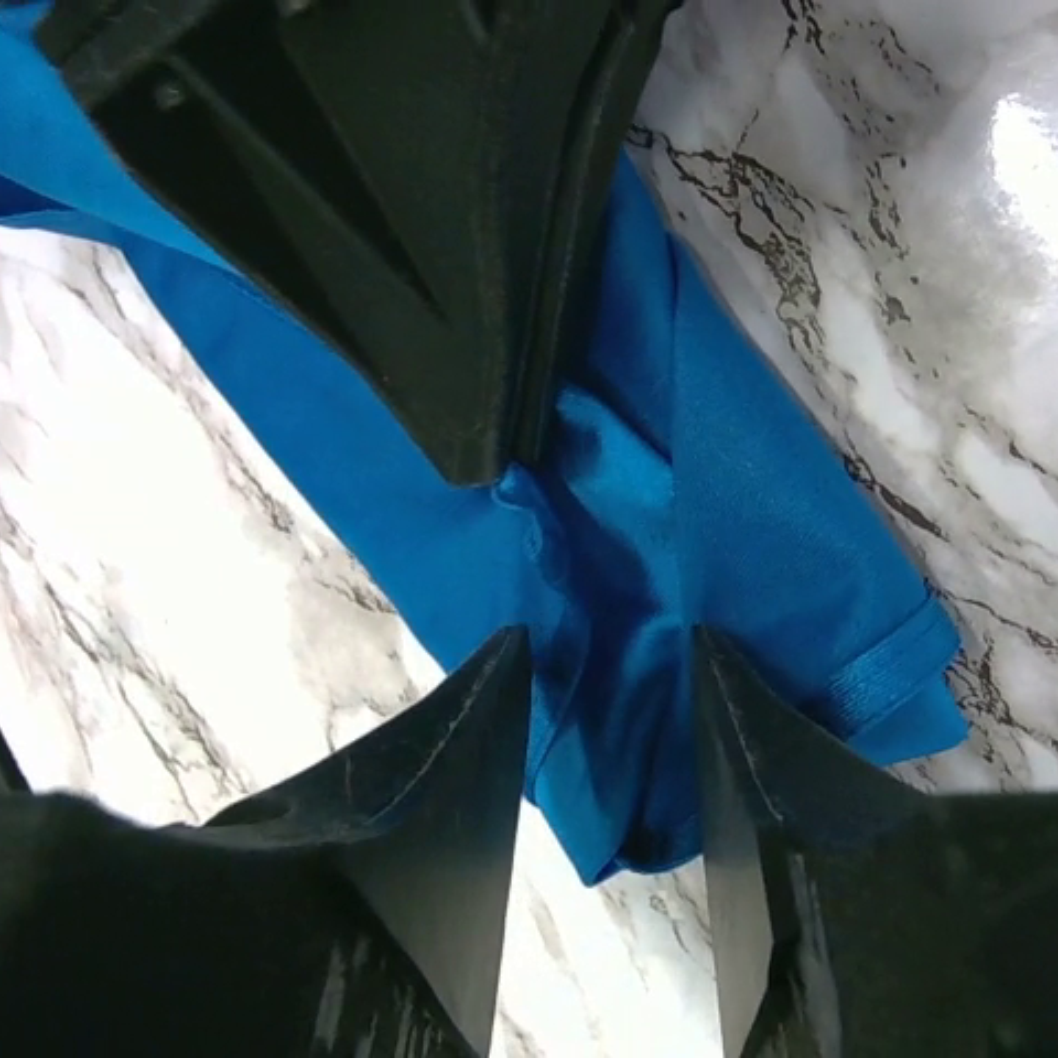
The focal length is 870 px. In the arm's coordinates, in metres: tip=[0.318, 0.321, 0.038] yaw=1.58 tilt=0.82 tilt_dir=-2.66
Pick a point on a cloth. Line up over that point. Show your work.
Cloth: at (688, 501)
Going straight down, the gripper lands at: (627, 637)
Offset right in the picture ≈ 0.014 m
Offset up in the picture ≈ 0.026 m
Picture right, in the arm's axes = (cos(yaw), sin(yaw)) = (cos(1.58), sin(1.58)) = (-0.009, 1.000)
Picture up, in the arm's axes = (-sin(yaw), cos(yaw)) = (-1.000, -0.009)
Move = offset right × picture right + offset up × picture up = 0.014 × (-0.009, 1.000) + 0.026 × (-1.000, -0.009) = (-0.026, 0.014) m
Goal = tip + move = (0.318, 0.321) + (-0.026, 0.014) = (0.292, 0.335) m
Length of the move = √((-0.026)² + 0.014²) = 0.030 m
Lined up already (within 0.02 m)? 0.030 ≥ 0.02, so no
